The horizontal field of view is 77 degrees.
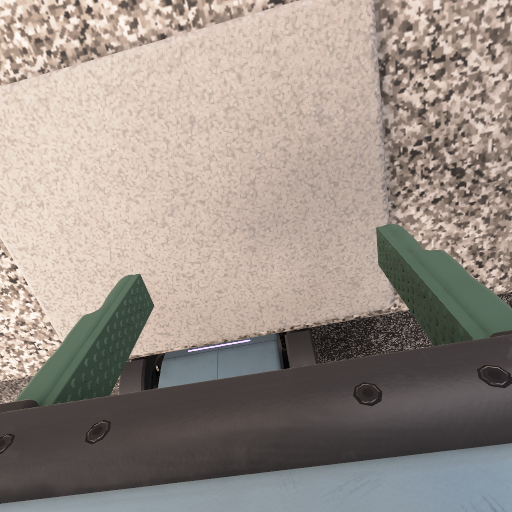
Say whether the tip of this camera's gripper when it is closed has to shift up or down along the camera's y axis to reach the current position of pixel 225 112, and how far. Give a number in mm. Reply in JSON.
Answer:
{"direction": "up", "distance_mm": 88}

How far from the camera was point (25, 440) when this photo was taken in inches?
2.47

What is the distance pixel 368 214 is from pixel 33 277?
23.5 cm

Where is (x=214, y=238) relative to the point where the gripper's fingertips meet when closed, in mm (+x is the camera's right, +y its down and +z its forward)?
(-29, -18, 62)

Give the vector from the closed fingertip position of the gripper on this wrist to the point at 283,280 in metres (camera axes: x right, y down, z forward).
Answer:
(0.019, 0.011, 0.074)

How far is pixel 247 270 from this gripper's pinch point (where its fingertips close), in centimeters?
7.2

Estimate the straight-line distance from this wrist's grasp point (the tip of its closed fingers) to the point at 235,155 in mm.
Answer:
79

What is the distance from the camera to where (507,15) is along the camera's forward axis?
6.84 inches

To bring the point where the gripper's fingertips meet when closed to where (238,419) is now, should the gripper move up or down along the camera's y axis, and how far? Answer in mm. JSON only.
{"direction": "down", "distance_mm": 23}

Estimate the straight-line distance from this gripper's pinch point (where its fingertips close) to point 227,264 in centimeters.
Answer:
7.3

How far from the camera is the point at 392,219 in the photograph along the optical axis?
0.221m

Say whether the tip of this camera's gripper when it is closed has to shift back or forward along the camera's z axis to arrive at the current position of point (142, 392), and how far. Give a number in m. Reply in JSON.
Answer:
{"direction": "back", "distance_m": 0.085}

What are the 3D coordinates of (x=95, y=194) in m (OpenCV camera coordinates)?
(-0.102, -0.039, 0.203)

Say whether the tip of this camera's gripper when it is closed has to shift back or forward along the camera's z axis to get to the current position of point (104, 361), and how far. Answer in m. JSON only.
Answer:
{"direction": "back", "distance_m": 0.038}

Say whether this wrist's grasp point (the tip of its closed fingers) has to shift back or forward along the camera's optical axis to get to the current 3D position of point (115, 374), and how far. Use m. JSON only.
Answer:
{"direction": "back", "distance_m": 0.033}

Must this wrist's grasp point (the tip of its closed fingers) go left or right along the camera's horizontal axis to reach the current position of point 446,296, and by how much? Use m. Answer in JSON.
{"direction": "right", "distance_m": 0.054}

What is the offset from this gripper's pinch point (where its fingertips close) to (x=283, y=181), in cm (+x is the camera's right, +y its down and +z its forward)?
(1.6, -5.2, 4.6)

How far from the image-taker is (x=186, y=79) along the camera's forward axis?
17.7 centimetres

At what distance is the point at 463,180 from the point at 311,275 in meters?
0.116

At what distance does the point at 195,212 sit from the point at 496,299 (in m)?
0.165
